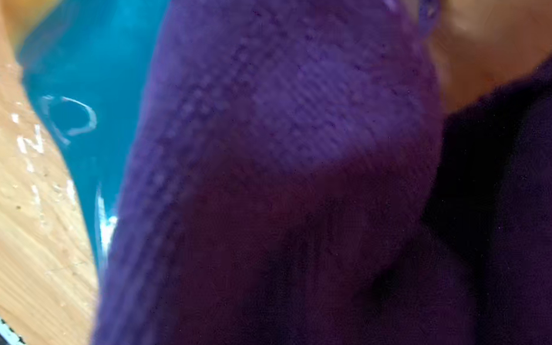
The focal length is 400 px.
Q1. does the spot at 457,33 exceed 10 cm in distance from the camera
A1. yes

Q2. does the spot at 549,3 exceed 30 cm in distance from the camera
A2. no

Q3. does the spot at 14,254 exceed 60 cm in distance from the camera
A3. no

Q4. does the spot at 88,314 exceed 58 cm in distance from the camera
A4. no

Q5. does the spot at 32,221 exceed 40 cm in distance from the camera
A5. no

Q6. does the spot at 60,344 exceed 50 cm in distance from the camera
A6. no

